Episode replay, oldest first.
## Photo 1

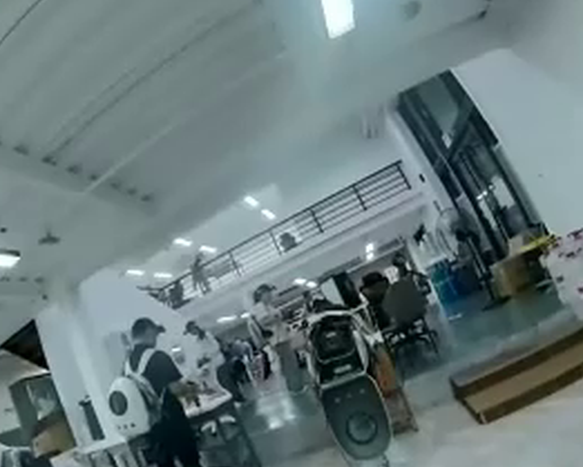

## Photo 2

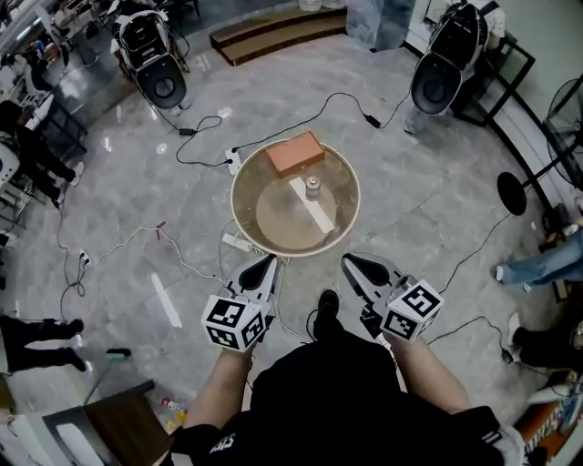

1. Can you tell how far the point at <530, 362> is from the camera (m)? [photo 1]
Estimated at 2.18 metres.
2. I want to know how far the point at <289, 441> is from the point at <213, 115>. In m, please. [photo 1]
Roughly 3.04 metres.
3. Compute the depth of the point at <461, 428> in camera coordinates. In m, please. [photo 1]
Looks like 1.98 metres.
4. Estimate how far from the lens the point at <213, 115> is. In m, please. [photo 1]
About 2.78 metres.
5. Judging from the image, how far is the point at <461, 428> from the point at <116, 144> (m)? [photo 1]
It's about 3.34 metres.
